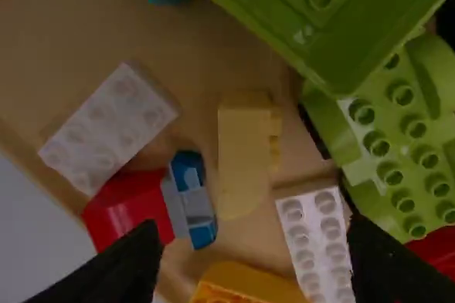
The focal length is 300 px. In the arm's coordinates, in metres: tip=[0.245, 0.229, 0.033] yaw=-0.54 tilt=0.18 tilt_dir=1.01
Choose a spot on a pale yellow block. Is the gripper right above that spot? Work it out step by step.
Pale yellow block: at (242, 157)
Spot straight below the gripper: (254, 190)
Gap right in the picture ≈ -0.004 m
Gap up in the picture ≈ 0.015 m
Picture right, in the arm's axes = (cos(yaw), sin(yaw)) = (cos(-0.54), sin(-0.54)) = (0.858, -0.514)
Picture up, in the arm's axes = (-sin(yaw), cos(yaw)) = (0.514, 0.858)
Move = gap right × picture right + gap up × picture up = -0.004 × (0.858, -0.514) + 0.015 × (0.514, 0.858) = (0.004, 0.015) m
Goal = tip + move = (0.245, 0.229) + (0.004, 0.015) = (0.249, 0.244) m
Distance to move = √(0.004² + 0.015²) = 0.016 m
Lined up (within 0.02 m)? 0.016 < 0.02, so yes
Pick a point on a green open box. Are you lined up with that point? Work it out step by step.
Green open box: at (317, 7)
Spot straight below the gripper: (254, 190)
Gap right in the picture ≈ 0.023 m
Gap up in the picture ≈ 0.070 m
Picture right, in the arm's axes = (cos(yaw), sin(yaw)) = (cos(-0.54), sin(-0.54)) = (0.858, -0.514)
Picture up, in the arm's axes = (-sin(yaw), cos(yaw)) = (0.514, 0.858)
Move = gap right × picture right + gap up × picture up = 0.023 × (0.858, -0.514) + 0.070 × (0.514, 0.858) = (0.056, 0.048) m
Goal = tip + move = (0.245, 0.229) + (0.056, 0.048) = (0.301, 0.277) m
Distance to move = √(0.056² + 0.048²) = 0.074 m
Lined up (within 0.02 m)? 0.074 ≥ 0.02, so no
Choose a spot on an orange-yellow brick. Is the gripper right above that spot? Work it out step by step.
Orange-yellow brick: at (232, 293)
Spot straight below the gripper: (254, 190)
Gap right in the picture ≈ -0.012 m
Gap up in the picture ≈ -0.066 m
Picture right, in the arm's axes = (cos(yaw), sin(yaw)) = (cos(-0.54), sin(-0.54)) = (0.858, -0.514)
Picture up, in the arm's axes = (-sin(yaw), cos(yaw)) = (0.514, 0.858)
Move = gap right × picture right + gap up × picture up = -0.012 × (0.858, -0.514) + (-0.066) × (0.514, 0.858) = (-0.044, -0.050) m
Goal = tip + move = (0.245, 0.229) + (-0.044, -0.050) = (0.201, 0.179) m
Distance to move = √((-0.044)² + (-0.050)²) = 0.067 m
Lined up (within 0.02 m)? 0.067 ≥ 0.02, so no
